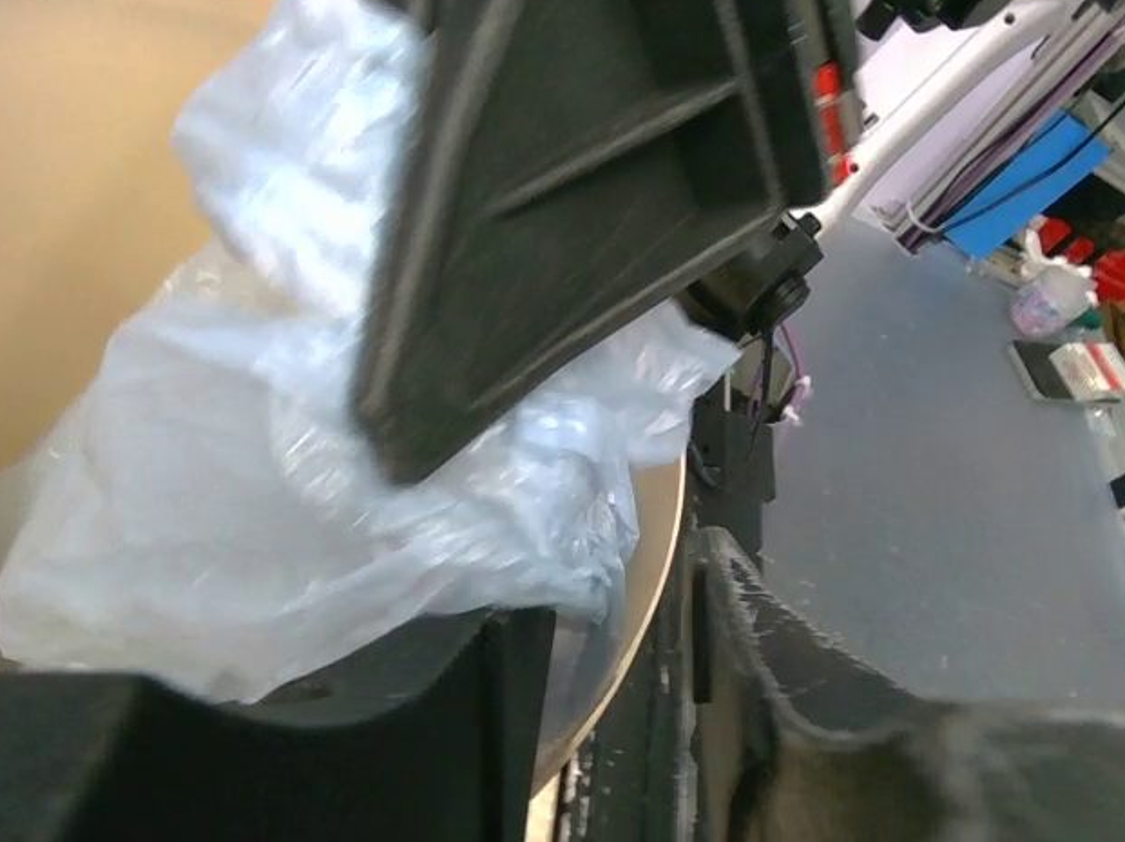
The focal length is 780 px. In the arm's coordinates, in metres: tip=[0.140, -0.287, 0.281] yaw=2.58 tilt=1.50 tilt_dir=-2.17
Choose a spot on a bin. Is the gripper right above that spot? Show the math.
Bin: at (48, 62)
Going straight down, the gripper lands at: (395, 806)
Gap right in the picture: about -0.155 m
Gap up in the picture: about 0.129 m
Picture right, in the arm's axes = (cos(yaw), sin(yaw)) = (cos(2.58), sin(2.58)) = (-0.846, 0.533)
Picture up, in the arm's axes = (-sin(yaw), cos(yaw)) = (-0.533, -0.846)
Move = gap right * picture right + gap up * picture up = -0.155 * (-0.846, 0.533) + 0.129 * (-0.533, -0.846) = (0.062, -0.192) m
Target = tip + move = (0.140, -0.287) + (0.062, -0.192) = (0.202, -0.479) m
Distance to move = sqrt(0.062^2 + (-0.192)^2) = 0.202 m
Lined up (within 0.02 m)? 0.202 >= 0.02, so no
